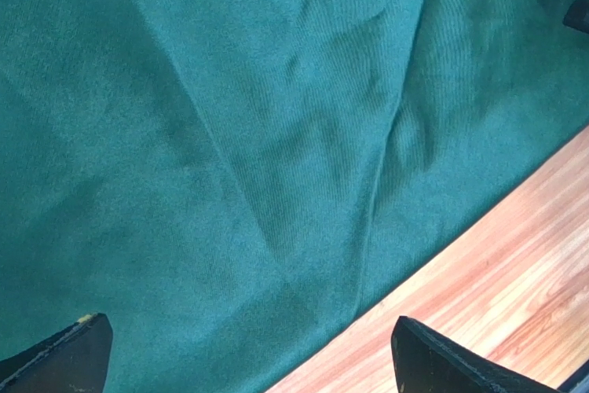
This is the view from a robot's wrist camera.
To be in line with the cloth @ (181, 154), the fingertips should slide 2.9 centimetres left.
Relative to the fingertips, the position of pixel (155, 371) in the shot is lower.
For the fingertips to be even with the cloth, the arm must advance 8.8 centimetres.
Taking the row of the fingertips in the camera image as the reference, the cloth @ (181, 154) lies above it.
